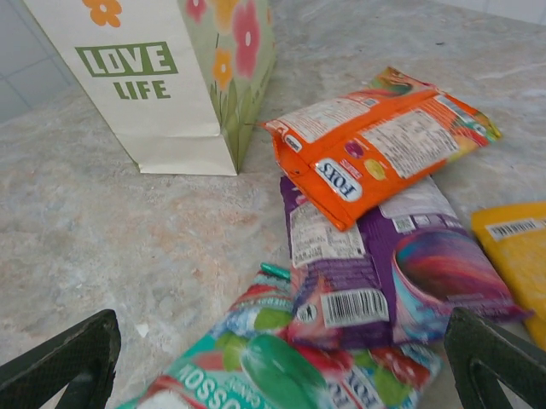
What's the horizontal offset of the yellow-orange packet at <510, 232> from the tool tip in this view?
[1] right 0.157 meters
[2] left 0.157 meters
[1] right 0.157 meters
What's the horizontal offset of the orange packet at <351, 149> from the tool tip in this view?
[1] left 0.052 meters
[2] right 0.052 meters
[2] right 0.052 meters
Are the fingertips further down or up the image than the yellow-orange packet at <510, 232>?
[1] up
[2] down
[2] down
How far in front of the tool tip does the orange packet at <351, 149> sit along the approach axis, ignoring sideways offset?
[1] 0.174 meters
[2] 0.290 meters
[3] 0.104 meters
[1] 0.174 meters
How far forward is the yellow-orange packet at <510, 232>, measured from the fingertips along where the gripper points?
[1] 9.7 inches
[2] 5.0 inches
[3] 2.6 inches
[2] 5.0 inches
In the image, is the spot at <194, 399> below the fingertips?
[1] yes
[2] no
[1] yes
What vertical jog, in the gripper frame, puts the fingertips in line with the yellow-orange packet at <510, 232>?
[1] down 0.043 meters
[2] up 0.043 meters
[1] down 0.043 meters
